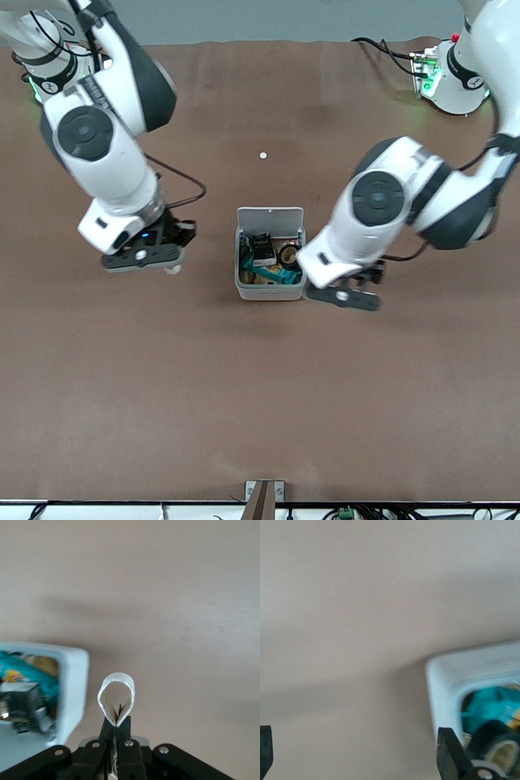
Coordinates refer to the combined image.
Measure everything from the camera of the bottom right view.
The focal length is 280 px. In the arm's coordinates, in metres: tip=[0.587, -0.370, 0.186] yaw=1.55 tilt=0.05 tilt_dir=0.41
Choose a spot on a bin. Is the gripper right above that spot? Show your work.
Bin: pixel (486, 668)
Where the gripper would land: (361, 669)
Gap right in the image ~ 0.116 m
Gap up in the image ~ 0.022 m
Image right, in the arm's axes = (cos(yaw), sin(yaw)) = (cos(1.55), sin(1.55)) = (0.021, 1.000)
Image up, in the arm's axes = (-sin(yaw), cos(yaw)) = (-1.000, 0.021)
Move = gap right * image right + gap up * image up = 0.116 * (0.021, 1.000) + 0.022 * (-1.000, 0.021) = (-0.020, 0.116) m
Goal = tip + move = (0.587, -0.370) + (-0.020, 0.116) = (0.567, -0.254) m
Distance to move = sqrt((-0.020)**2 + 0.116**2) = 0.118 m
Lined up (within 0.02 m)? 0.118 >= 0.02, so no
